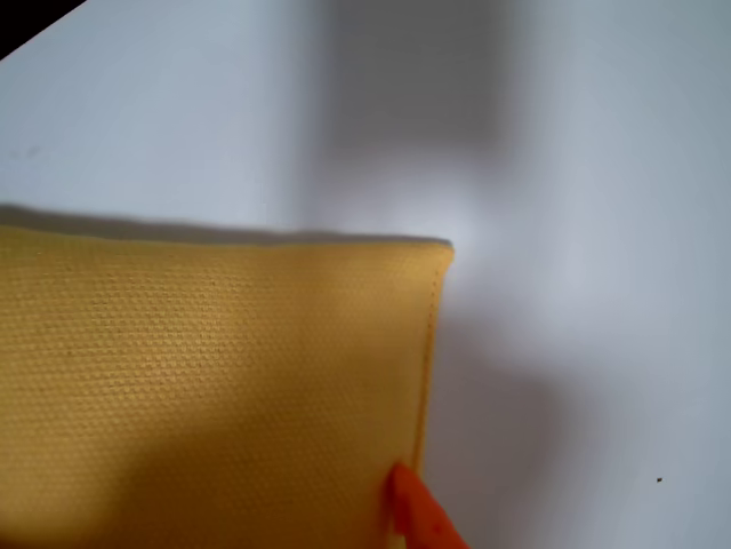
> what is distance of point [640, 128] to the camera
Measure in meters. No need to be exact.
About 0.09 m.
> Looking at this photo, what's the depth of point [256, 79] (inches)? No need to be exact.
About 3 in.
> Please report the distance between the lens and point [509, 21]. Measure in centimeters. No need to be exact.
About 8 cm.
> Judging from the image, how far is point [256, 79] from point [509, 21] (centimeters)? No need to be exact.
About 5 cm.
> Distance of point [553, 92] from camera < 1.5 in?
No.
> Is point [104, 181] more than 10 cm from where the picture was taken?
No.
